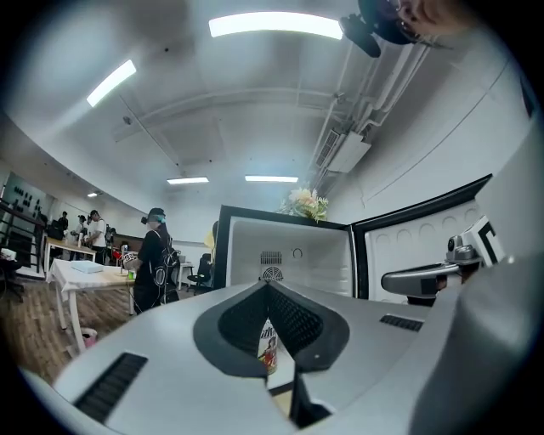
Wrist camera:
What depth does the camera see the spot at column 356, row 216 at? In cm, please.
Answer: Estimated at 261.7 cm.
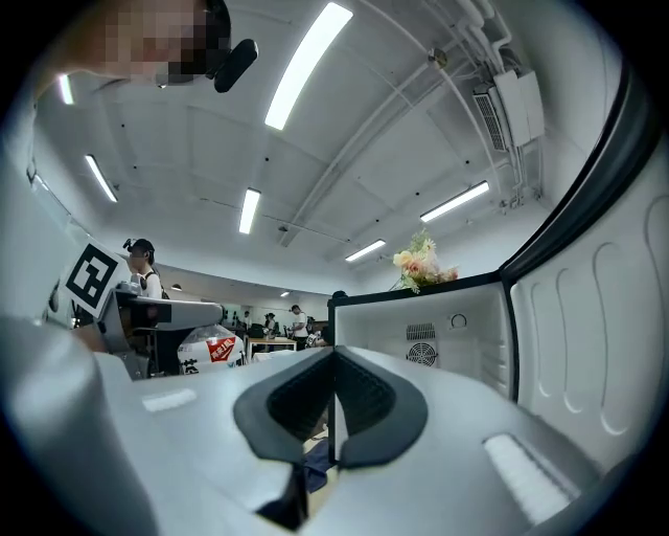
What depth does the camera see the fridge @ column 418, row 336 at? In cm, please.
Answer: Estimated at 43.6 cm.
